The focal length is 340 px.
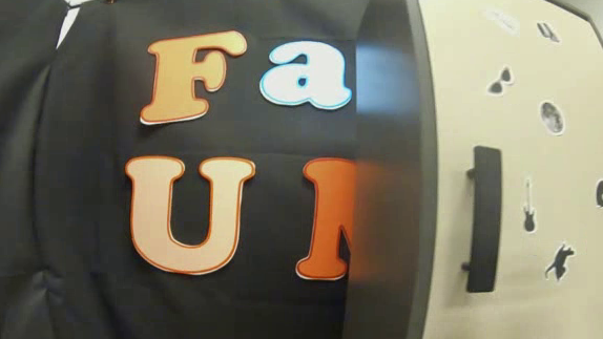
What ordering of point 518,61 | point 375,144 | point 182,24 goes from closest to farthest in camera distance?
point 518,61
point 375,144
point 182,24

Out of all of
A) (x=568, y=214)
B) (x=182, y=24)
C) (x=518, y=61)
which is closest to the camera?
(x=568, y=214)

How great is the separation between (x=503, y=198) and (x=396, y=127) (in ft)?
0.531

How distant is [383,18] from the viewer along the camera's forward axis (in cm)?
45.7

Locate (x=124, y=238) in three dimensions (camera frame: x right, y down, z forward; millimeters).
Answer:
(-446, 186, 745)

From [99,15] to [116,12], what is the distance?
0.063 m

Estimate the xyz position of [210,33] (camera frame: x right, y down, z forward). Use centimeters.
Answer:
(-25.9, -47.2, 90.7)

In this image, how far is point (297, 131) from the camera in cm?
81.9

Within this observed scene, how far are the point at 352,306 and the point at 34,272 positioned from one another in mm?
787

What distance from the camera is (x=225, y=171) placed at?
30.49 inches

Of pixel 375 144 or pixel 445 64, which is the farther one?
pixel 375 144

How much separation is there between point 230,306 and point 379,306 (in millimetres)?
457

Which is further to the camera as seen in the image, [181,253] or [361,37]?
[181,253]

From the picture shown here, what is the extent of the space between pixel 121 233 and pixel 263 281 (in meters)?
0.388

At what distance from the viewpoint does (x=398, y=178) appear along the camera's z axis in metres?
0.377

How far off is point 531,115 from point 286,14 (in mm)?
837

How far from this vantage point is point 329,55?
2.952ft

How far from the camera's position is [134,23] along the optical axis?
0.898m

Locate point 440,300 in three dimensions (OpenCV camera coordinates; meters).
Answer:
(0.132, 0.133, 0.271)

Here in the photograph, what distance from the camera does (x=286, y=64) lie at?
2.906 ft

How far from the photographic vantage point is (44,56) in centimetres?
76.8

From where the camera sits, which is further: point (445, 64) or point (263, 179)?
point (263, 179)

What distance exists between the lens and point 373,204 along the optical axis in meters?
0.487
